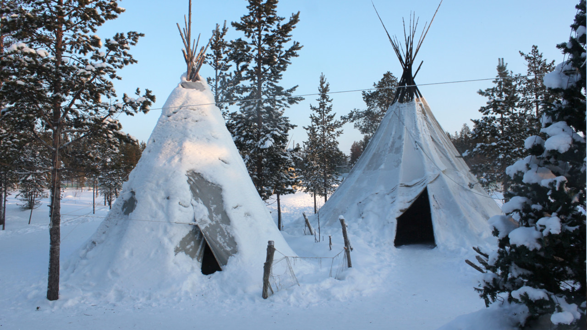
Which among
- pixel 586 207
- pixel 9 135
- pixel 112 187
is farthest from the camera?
pixel 112 187

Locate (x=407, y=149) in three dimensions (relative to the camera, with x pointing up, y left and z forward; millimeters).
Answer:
(614, -4439, 11453)

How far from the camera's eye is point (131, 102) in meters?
8.02

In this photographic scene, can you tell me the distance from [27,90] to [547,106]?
930cm

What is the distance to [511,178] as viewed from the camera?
354 cm

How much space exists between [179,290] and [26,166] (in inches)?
185

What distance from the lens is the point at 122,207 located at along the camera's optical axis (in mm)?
7613

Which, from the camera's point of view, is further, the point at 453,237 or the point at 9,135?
the point at 453,237

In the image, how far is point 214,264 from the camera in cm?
852

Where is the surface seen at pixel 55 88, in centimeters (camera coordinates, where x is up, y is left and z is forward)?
(178, 553, 685)

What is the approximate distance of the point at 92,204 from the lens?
3250 cm

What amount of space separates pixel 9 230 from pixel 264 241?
1867cm

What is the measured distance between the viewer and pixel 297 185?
61.0 feet

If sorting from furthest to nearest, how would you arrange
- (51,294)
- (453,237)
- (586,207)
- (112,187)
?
(112,187), (453,237), (51,294), (586,207)

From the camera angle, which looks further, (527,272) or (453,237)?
(453,237)

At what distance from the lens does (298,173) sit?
26.5 meters

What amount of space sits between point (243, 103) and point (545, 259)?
15539mm

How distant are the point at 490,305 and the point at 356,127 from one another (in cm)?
2278

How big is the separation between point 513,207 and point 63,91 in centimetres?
894

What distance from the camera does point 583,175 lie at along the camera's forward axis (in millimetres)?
2980

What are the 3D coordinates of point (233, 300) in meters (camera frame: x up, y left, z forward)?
(-2.80, 1.25, 6.11)

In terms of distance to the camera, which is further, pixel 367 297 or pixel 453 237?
pixel 453 237

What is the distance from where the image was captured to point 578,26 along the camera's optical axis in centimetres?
312
